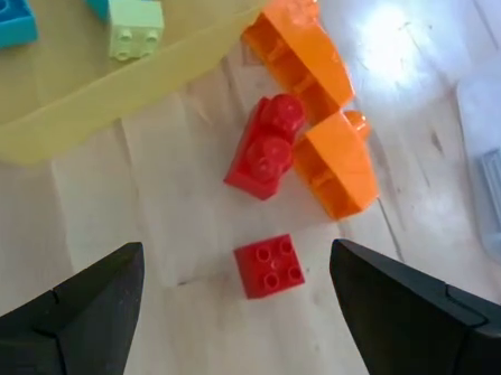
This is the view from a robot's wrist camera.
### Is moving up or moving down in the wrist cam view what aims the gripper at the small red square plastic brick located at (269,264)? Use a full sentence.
Pointing the TCP at the small red square plastic brick located at (269,264) means moving it in the image down.

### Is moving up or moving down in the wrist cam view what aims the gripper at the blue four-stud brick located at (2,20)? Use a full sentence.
Pointing the TCP at the blue four-stud brick located at (2,20) means moving it in the image up.

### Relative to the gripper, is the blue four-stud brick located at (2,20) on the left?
Yep

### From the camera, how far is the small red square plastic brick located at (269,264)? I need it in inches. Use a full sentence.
The depth of the small red square plastic brick located at (269,264) is 8.5 inches.

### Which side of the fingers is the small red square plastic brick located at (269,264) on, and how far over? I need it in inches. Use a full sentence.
In the left-right direction, the small red square plastic brick located at (269,264) is displaced from the claw by 0.9 inches right.

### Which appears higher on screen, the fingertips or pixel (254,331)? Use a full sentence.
In the image, the fingertips appear higher than pixel (254,331).

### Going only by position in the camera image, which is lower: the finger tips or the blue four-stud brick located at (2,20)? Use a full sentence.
In the camera image, the finger tips appear lower than the blue four-stud brick located at (2,20).

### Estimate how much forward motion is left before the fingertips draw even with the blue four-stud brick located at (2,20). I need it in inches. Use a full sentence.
In the gripper's forward direction, the gap from the tips to the blue four-stud brick located at (2,20) measures 4.9 inches.

